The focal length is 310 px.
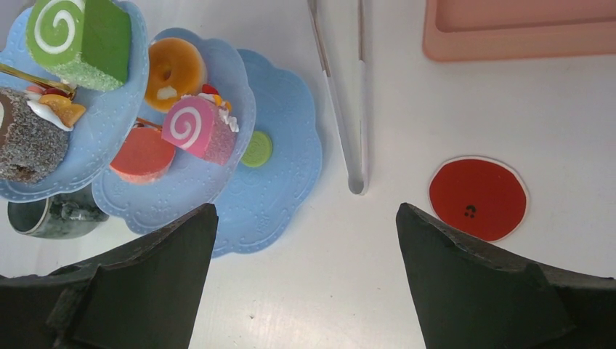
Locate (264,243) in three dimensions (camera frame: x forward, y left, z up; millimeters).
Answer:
(351, 51, -78)

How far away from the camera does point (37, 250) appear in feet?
1.674

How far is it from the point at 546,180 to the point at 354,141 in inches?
7.30

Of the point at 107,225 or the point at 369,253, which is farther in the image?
the point at 107,225

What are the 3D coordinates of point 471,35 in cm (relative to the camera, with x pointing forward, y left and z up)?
(29.1, -15.0, 13.1)

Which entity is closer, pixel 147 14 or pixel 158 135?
pixel 158 135

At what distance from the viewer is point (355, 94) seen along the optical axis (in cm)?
36.0

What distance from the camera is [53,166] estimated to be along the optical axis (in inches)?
7.93

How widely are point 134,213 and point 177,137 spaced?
9.7 cm

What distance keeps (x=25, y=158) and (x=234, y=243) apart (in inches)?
8.79

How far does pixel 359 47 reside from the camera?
362 mm

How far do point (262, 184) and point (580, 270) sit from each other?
0.321m

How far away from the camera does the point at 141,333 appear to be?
0.081 metres

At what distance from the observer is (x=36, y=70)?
0.757ft

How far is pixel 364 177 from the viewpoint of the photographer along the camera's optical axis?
1.124 feet

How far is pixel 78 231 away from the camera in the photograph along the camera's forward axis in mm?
424

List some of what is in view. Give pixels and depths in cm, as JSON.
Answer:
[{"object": "green swirl roll", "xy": [79, 33], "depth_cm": 17.8}, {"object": "pink swirl roll", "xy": [196, 129], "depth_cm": 25.6}, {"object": "orange tart", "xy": [174, 69], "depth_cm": 28.1}]
